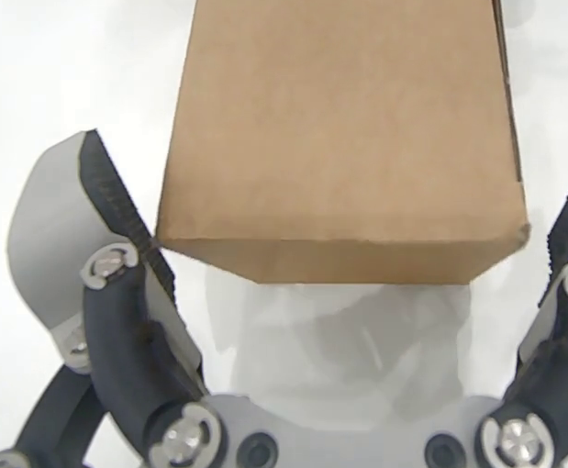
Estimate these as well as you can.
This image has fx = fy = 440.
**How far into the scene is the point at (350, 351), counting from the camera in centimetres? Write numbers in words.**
seventeen centimetres

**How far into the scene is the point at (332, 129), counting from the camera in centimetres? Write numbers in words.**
ten centimetres

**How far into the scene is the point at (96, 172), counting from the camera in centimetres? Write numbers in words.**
ten centimetres

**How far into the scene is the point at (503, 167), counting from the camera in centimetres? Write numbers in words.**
nine centimetres

